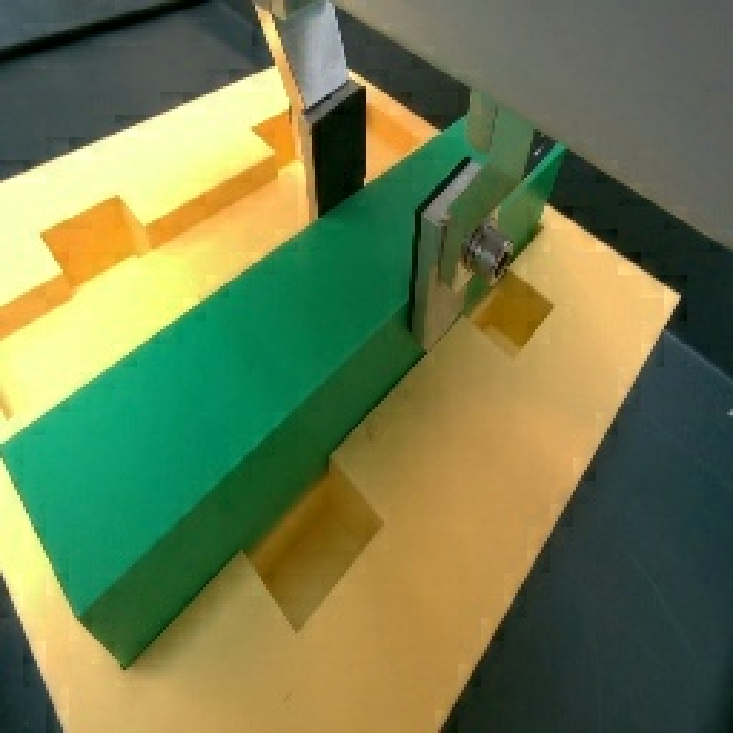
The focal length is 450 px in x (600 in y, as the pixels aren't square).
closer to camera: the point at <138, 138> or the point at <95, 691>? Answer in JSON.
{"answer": "point at <95, 691>"}
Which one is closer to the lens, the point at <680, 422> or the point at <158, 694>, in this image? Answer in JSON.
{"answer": "point at <158, 694>"}
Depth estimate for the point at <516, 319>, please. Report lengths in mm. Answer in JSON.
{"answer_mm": 195}
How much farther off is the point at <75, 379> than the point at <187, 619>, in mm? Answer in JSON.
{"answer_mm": 43}
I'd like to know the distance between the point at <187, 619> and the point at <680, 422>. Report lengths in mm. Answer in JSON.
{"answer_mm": 236}
